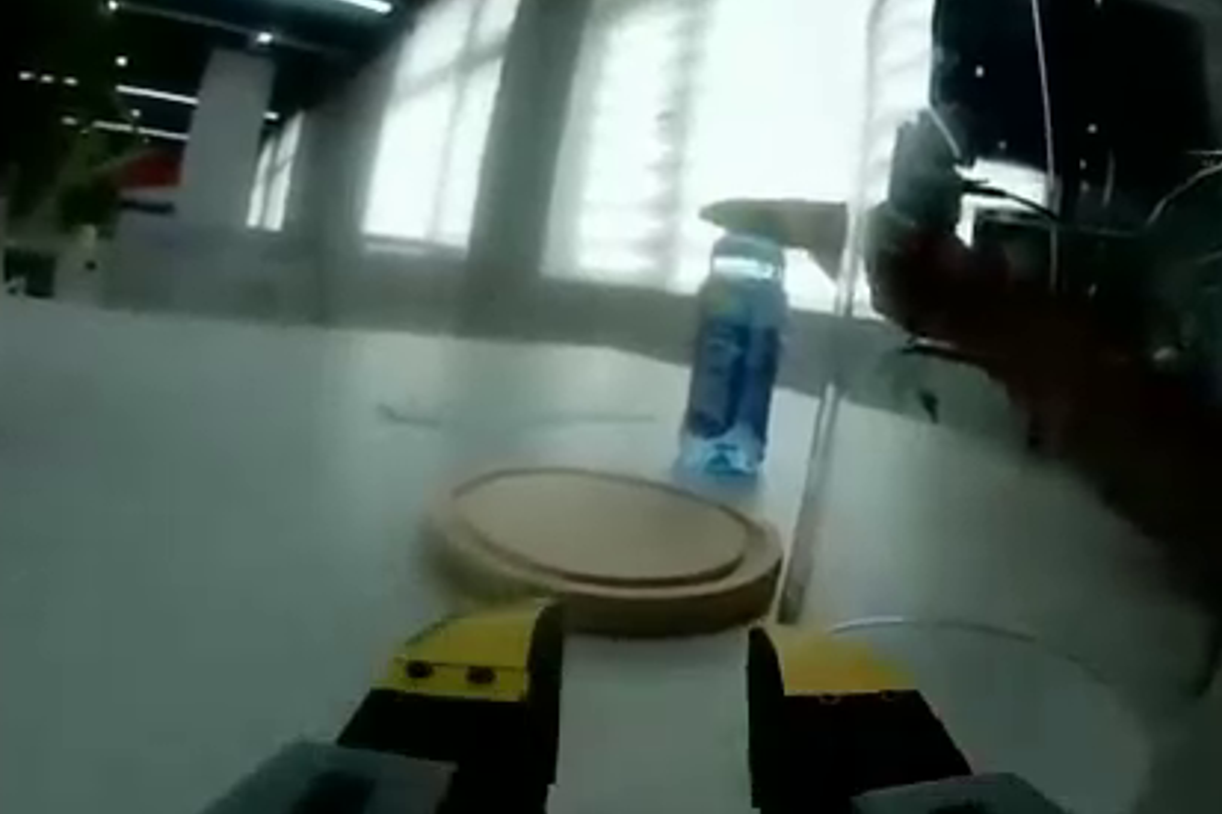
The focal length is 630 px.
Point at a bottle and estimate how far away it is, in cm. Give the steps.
Location: (741, 297)
Endpoints: (692, 351), (777, 362)
Span in the image = √((777 − 692)² + (362 − 351)²) = 86 px
Actual span ≈ 6.6 cm
Distance from the camera = focal length × actual span ÷ span in the image = 630 × 6.6 ÷ 86 = 48.3 cm
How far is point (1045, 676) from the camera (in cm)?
20.0
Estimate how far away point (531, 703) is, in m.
0.08
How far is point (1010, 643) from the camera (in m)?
0.23
